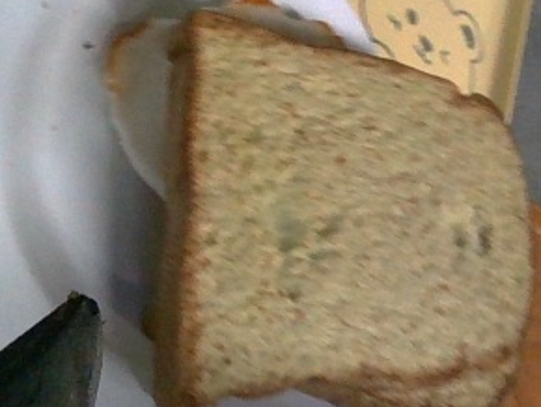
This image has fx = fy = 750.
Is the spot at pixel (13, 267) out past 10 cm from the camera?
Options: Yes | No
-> Yes
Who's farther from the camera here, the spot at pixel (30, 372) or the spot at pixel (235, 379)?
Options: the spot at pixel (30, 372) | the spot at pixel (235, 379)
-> the spot at pixel (235, 379)
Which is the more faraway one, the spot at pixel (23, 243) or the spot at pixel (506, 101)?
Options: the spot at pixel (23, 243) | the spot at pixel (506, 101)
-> the spot at pixel (506, 101)
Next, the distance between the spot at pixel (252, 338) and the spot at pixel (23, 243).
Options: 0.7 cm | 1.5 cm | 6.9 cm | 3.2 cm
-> 6.9 cm
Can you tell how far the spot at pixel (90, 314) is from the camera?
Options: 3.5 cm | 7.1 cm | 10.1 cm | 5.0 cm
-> 10.1 cm
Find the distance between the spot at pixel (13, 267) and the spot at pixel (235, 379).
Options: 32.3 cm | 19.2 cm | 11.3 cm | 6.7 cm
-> 6.7 cm
